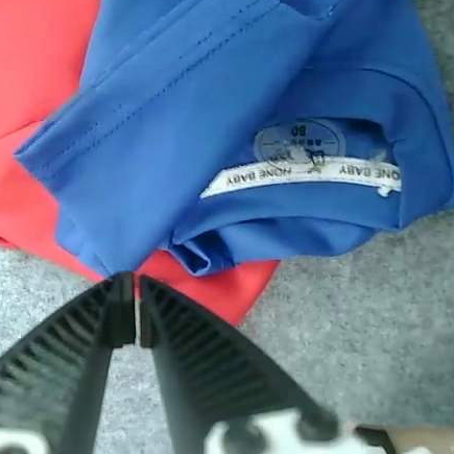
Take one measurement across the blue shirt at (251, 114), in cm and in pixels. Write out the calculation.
True size: about 15.5 cm
Edges: (51, 114), (449, 114)
Apparent size = 449 - 51 = 398 px
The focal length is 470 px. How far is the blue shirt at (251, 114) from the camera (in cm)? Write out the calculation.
Depth = focal length * true size / apparent size = 470 * 15.5 / 398 = 18.3 cm
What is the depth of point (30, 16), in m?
0.196
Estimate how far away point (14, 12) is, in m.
0.198
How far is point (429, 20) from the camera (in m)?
0.193
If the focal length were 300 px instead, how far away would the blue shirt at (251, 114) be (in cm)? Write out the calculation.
Depth = focal length * true size / apparent size = 300 * 15.5 / 398 = 11.7 cm
